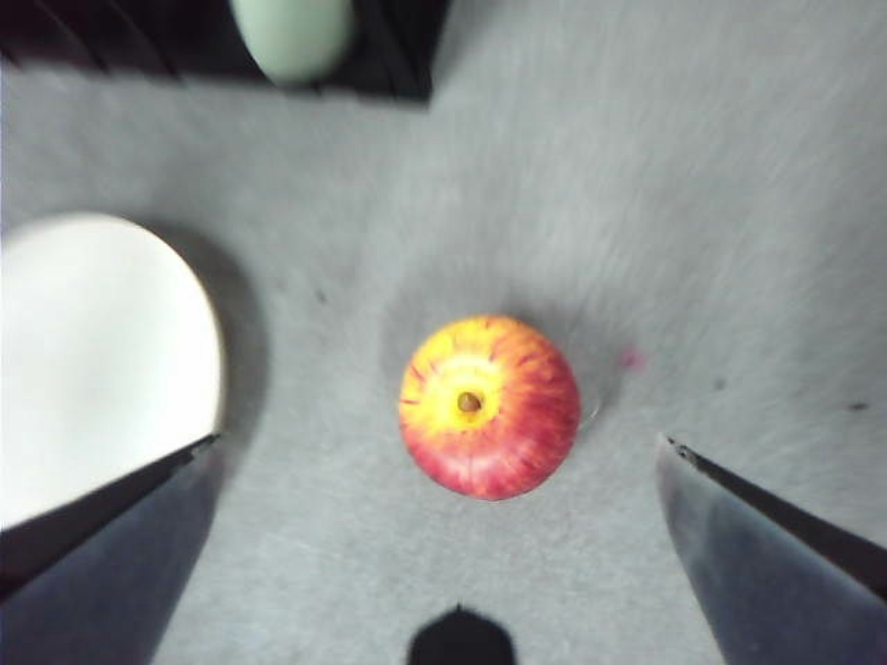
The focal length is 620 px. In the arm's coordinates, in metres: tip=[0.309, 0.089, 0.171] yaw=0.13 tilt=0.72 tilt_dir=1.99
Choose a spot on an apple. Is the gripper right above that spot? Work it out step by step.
Apple: at (488, 405)
Spot straight below the gripper: (517, 484)
Offset right in the image ≈ -0.010 m
Offset up in the image ≈ 0.027 m
Image right, in the arm's axes = (cos(yaw), sin(yaw)) = (cos(0.13), sin(0.13)) = (0.992, 0.130)
Image up, in the arm's axes = (-sin(yaw), cos(yaw)) = (-0.130, 0.992)
Move = offset right · image right + offset up · image up = -0.010 · (0.992, 0.130) + 0.027 · (-0.130, 0.992) = (-0.013, 0.025) m
Target = tip + move = (0.309, 0.089) + (-0.013, 0.025) = (0.296, 0.114) m
Length of the move = √((-0.013)² + 0.025²) = 0.028 m
Lined up (within 0.02 m)? 0.028 ≥ 0.02, so no
